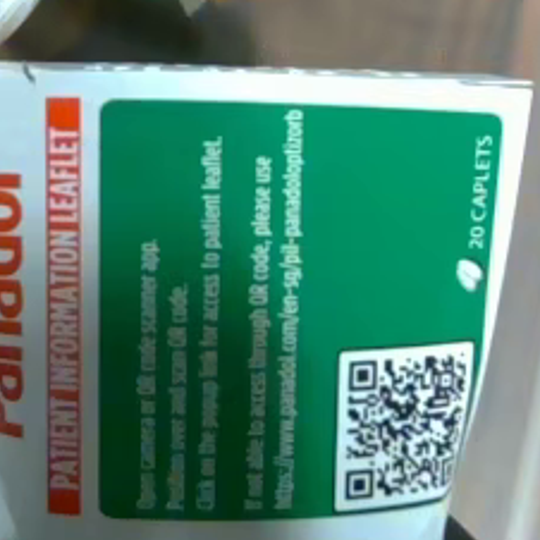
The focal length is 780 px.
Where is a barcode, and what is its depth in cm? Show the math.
Position in the image: (405, 385)
Edge pixels: (403, 347), (403, 502)
Apparent span = 502 - 347 = 155 px
Real span: about 1.4 cm
Distance from the camera = focal length * real span / apparent span = 780 * 1.4 / 155 = 7.0 cm
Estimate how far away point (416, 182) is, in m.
0.06
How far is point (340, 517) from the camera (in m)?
0.07
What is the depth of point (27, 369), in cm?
6.5
